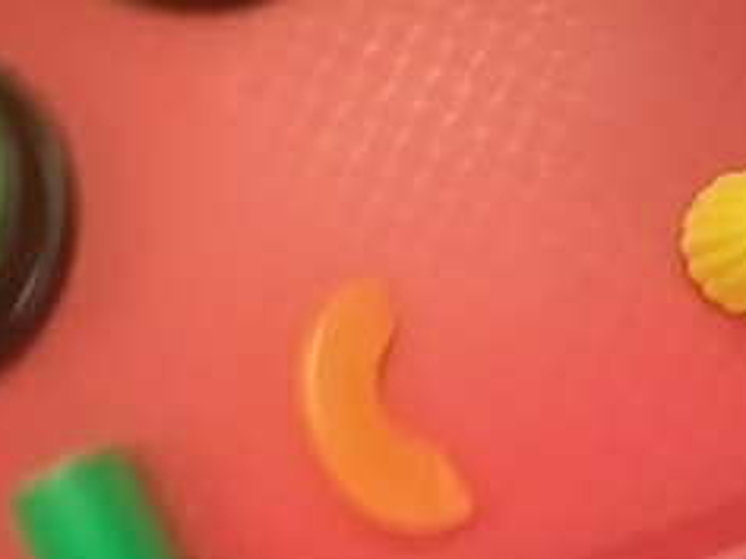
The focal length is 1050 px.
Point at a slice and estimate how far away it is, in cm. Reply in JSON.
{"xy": [374, 405], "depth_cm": 23.6}
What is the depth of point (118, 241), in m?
0.252
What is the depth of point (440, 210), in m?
0.247
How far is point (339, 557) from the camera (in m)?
0.242
